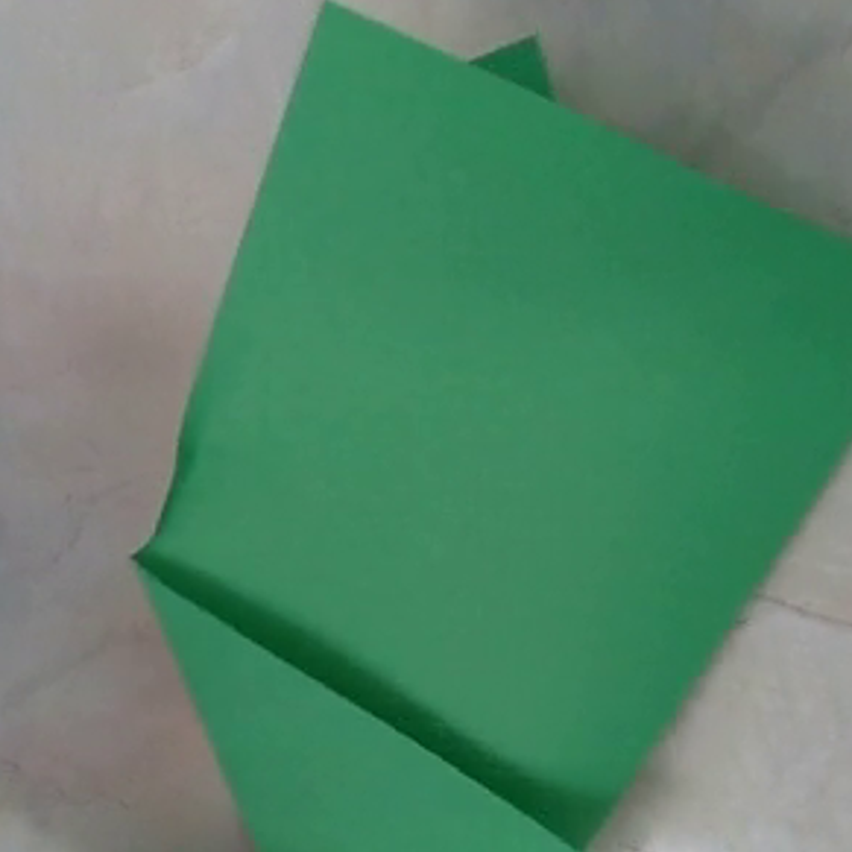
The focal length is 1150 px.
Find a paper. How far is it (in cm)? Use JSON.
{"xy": [531, 390], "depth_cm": 18.5}
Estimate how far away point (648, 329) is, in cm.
17.3
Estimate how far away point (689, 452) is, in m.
0.17
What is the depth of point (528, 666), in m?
0.20
